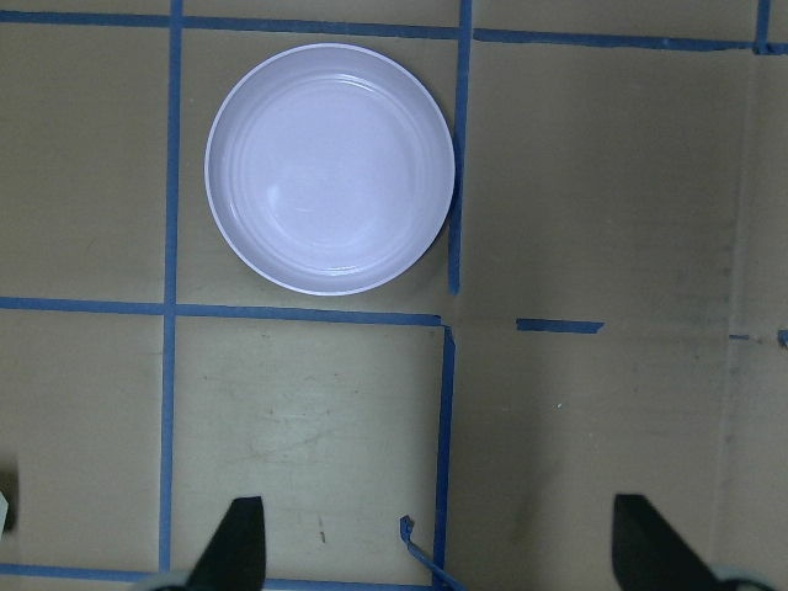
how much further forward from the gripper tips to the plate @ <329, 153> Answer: Something like 33.1 cm.
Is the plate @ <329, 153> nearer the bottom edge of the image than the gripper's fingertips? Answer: No.
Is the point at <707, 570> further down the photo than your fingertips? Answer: Yes.
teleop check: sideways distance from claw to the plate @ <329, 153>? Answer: Estimate: 6.9 cm left.
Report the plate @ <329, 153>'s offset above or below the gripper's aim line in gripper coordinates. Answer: You'd move 14.4 cm up.
